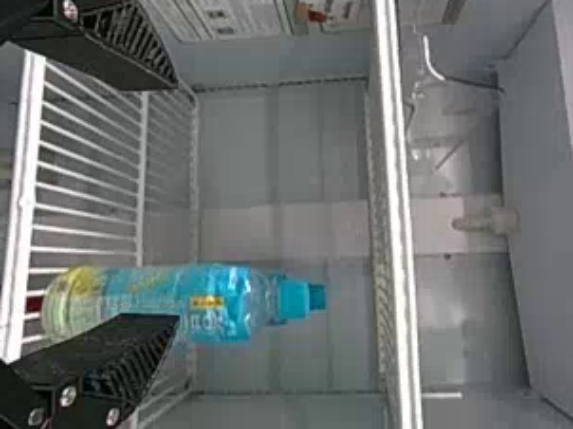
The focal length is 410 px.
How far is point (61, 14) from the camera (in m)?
0.116
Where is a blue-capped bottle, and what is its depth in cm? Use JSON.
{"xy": [228, 300], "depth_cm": 30.6}
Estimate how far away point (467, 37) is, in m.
0.529
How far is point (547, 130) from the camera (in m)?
0.472
